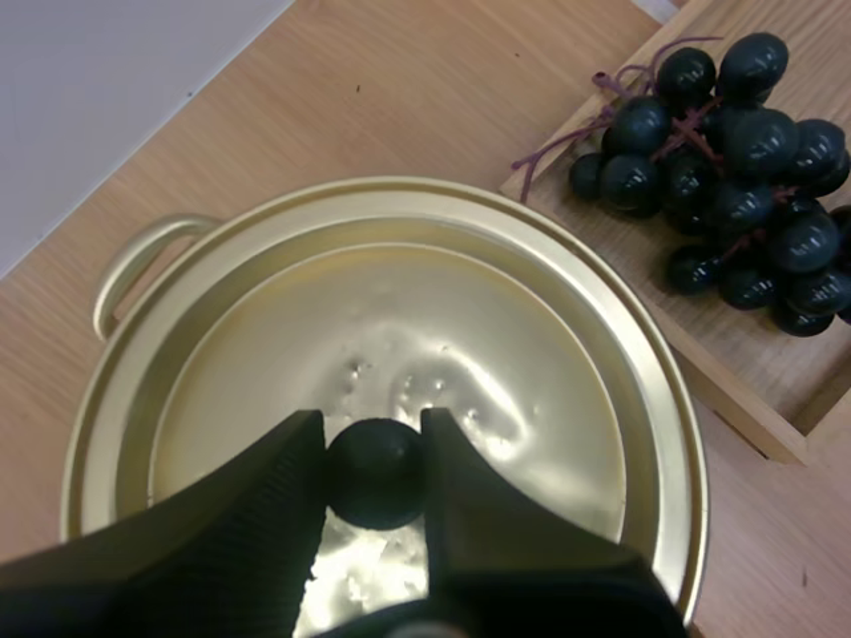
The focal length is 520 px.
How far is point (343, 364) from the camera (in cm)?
16.1
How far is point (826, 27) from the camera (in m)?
0.236
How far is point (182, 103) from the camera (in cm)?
25.5
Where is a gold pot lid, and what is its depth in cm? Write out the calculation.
Position in the image: (355, 299)
Endpoints: (109, 340), (693, 417)
Apparent size = sqrt((693 - 109)**2 + (417 - 340)**2) = 589 px
True size ~ 17.6 cm
Distance = focal length * true size / apparent size = 520 * 17.6 / 589 = 15.5 cm
